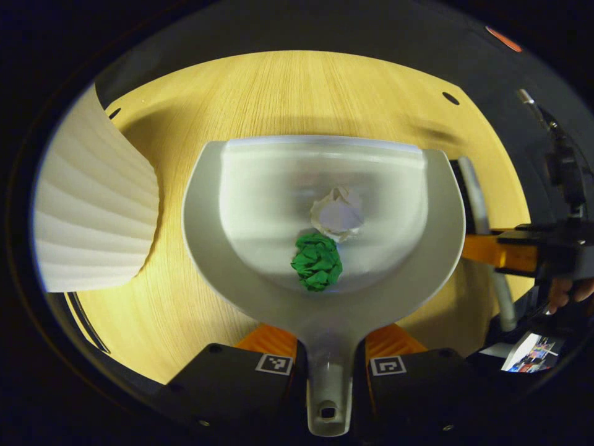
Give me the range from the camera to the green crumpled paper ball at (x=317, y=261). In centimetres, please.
13.6 cm
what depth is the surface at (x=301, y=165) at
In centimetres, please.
15.4 cm
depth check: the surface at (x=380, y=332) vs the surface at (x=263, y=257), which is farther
the surface at (x=263, y=257)
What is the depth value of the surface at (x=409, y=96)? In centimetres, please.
22.4 cm
